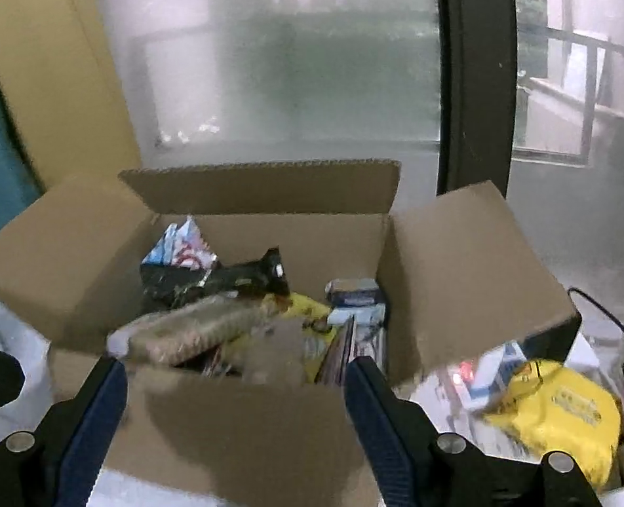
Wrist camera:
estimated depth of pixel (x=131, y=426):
251 millimetres
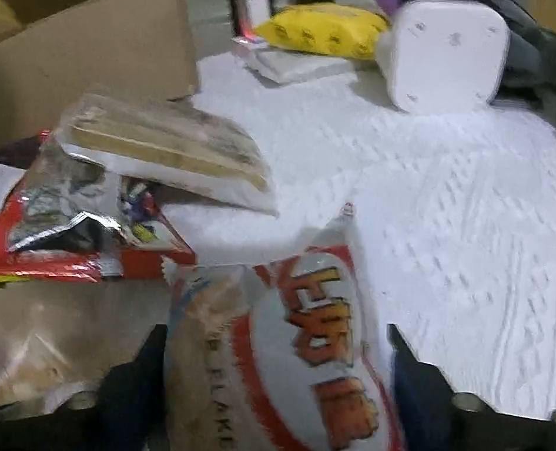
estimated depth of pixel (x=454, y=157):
227 millimetres
